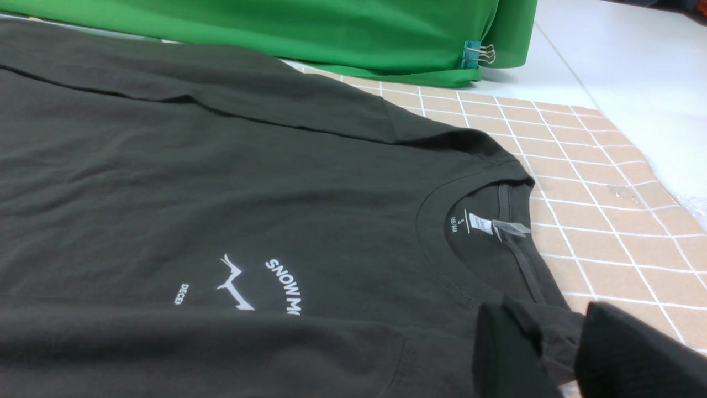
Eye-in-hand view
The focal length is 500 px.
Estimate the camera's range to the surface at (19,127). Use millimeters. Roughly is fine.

413 mm.

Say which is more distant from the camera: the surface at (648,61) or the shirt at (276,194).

The surface at (648,61).

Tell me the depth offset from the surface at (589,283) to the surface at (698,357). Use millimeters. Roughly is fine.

-264 mm.

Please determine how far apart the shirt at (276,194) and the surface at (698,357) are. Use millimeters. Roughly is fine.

321 mm.

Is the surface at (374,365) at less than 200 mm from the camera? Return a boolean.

False

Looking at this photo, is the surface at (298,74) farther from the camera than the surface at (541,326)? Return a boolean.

True

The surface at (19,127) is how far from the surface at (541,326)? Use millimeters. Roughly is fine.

427 mm.

